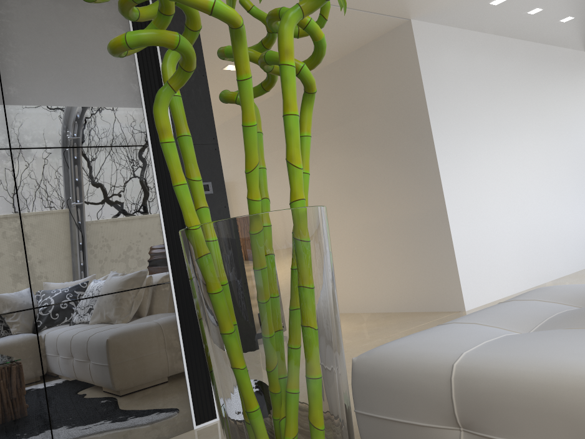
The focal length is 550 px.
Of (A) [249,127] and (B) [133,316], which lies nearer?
(A) [249,127]

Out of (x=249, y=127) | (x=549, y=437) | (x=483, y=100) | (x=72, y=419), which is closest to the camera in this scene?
(x=249, y=127)

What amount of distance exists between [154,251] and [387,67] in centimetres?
365

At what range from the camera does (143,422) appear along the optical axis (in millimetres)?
2887

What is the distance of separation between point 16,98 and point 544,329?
102 inches

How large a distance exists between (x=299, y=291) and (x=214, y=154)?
279 centimetres

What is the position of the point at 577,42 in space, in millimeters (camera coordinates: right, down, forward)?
(3763, -2336, 7228)

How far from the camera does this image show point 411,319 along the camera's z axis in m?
5.38

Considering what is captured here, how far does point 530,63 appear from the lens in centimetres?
676

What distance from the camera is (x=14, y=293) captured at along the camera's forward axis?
2611mm

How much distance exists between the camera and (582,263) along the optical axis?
22.4 feet

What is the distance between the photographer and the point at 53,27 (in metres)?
2.90

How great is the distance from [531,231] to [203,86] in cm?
440

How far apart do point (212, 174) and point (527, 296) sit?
6.15ft

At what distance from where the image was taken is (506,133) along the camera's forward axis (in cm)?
620

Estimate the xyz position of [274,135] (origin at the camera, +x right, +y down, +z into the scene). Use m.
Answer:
(-0.24, -1.12, 7.37)

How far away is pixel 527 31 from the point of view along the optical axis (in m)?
6.43

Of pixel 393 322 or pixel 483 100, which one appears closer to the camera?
pixel 393 322

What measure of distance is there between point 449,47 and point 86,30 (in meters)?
3.98

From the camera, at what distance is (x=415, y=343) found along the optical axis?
195 cm

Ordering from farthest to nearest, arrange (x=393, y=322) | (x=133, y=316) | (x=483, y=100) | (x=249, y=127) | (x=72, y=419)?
(x=483, y=100) → (x=393, y=322) → (x=133, y=316) → (x=72, y=419) → (x=249, y=127)

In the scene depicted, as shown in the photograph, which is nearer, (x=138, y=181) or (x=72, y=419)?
(x=72, y=419)

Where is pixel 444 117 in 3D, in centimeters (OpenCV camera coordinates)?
(153, -102, 553)
